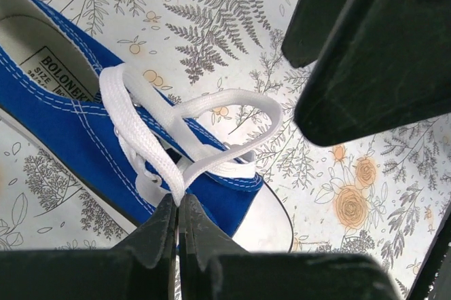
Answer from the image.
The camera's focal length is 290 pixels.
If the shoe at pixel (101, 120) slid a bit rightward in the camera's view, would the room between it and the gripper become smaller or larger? smaller
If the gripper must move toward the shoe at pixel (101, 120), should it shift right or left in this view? left
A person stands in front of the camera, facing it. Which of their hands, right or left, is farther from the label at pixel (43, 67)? left
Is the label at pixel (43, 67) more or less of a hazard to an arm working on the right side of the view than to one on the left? less
